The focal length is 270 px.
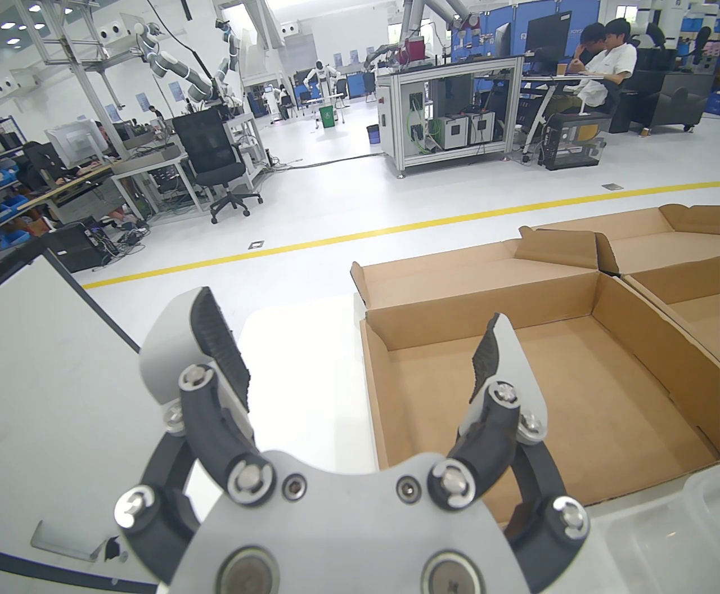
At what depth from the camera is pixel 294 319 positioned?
464mm

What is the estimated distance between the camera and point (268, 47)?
4.857 meters

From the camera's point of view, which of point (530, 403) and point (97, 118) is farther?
point (97, 118)

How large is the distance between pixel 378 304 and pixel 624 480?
30.0 centimetres

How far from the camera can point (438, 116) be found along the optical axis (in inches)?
116.21

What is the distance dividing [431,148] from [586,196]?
5.170 feet

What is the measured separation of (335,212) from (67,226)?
8.793ft

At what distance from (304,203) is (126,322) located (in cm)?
194.5

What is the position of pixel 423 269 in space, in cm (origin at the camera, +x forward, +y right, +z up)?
(55.6, 15.0, 6.6)

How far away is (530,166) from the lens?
8.588 feet

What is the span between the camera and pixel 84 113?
3.478 metres

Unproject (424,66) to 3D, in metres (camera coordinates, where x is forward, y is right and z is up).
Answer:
(2.548, 0.730, 2.338)

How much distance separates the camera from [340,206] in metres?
2.642

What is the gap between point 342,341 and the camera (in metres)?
0.413

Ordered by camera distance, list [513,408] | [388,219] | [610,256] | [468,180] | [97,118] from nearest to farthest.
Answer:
1. [513,408]
2. [610,256]
3. [388,219]
4. [468,180]
5. [97,118]

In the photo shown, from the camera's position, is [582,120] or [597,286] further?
[582,120]

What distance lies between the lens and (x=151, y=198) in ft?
11.329

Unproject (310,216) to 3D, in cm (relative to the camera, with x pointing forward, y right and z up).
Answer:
(261.2, -39.6, 82.8)

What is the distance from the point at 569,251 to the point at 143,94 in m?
5.998

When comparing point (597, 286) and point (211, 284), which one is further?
point (211, 284)

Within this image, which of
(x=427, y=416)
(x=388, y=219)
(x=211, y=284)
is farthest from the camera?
(x=388, y=219)

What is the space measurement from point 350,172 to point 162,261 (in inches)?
91.88

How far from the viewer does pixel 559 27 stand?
2.100m
